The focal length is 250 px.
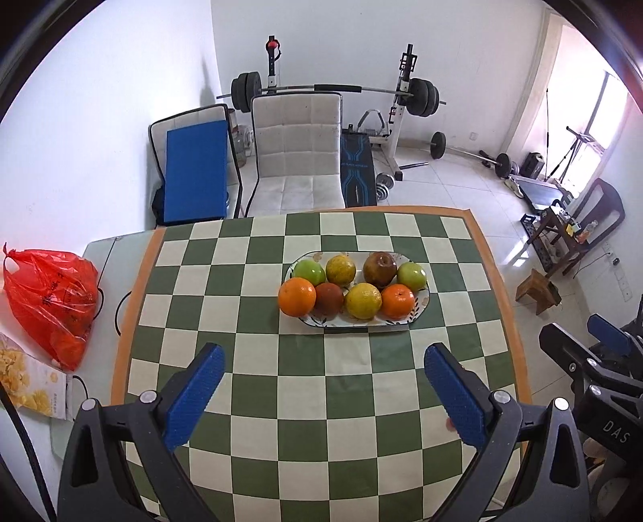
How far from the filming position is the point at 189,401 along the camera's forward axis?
0.073m

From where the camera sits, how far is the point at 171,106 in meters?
0.926

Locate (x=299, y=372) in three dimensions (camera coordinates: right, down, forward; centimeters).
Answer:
(-3.8, 16.6, 38.1)

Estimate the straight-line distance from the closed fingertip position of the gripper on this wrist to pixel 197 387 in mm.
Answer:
71

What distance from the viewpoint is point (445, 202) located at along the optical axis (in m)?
1.696

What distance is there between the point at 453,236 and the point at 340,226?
28.7cm

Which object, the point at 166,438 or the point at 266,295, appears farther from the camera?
the point at 266,295

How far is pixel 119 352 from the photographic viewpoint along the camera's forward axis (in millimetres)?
366

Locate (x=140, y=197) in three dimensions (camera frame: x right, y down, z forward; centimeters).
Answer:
(-80.3, -32.7, 82.6)

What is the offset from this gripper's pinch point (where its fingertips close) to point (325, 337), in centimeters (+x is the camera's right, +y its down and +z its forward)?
(0.4, 7.8, 28.6)

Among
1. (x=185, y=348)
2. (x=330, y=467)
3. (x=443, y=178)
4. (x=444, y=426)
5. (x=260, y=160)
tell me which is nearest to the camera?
(x=330, y=467)

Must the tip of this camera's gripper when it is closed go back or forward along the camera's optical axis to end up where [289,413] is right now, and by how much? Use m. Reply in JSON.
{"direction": "forward", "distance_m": 0.213}

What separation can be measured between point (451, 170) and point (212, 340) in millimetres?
2386

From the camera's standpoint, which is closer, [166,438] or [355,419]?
[166,438]

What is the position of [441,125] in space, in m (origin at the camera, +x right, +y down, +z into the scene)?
(1.167, -1.443, 1.903)

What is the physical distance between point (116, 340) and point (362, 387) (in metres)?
0.521

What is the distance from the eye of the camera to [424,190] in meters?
1.763

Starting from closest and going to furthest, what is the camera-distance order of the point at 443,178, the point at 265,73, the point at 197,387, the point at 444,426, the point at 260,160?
the point at 197,387 < the point at 444,426 < the point at 260,160 < the point at 265,73 < the point at 443,178

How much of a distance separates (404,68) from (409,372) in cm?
191.1

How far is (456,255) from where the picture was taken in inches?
20.43

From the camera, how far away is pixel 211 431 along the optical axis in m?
0.315

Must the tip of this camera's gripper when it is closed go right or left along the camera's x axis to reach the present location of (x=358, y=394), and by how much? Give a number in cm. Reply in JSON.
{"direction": "right", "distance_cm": 5.9}

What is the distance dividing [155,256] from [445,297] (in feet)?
2.182

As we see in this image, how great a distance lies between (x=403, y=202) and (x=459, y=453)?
1.634m

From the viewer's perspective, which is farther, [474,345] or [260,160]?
[260,160]

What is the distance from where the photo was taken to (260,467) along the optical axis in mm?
290

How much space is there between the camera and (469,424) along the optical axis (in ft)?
0.206
